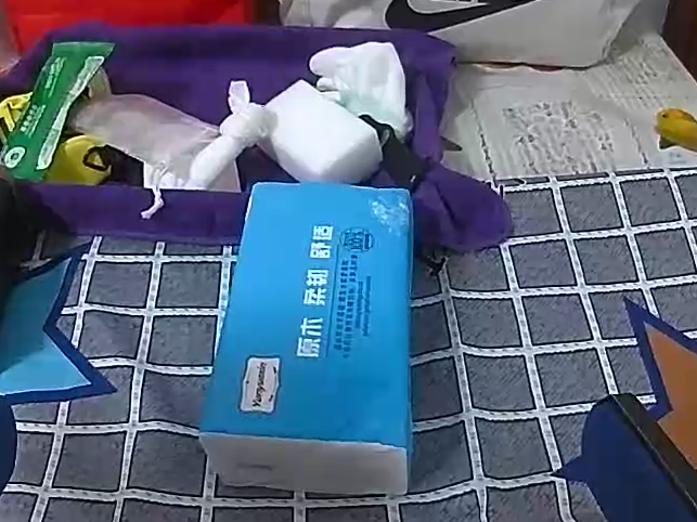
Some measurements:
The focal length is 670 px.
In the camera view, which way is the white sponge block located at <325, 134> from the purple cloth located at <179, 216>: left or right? right
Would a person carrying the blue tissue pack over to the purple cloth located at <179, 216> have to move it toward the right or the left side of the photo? left
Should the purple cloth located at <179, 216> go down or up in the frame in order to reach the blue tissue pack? down
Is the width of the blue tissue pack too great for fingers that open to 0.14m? no
